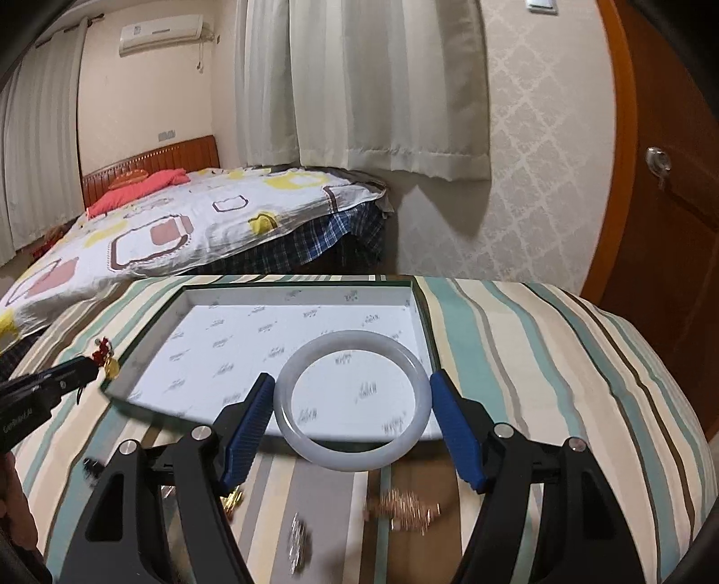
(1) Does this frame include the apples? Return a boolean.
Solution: False
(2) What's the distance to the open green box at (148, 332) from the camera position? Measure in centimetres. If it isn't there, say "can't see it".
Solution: 27.8
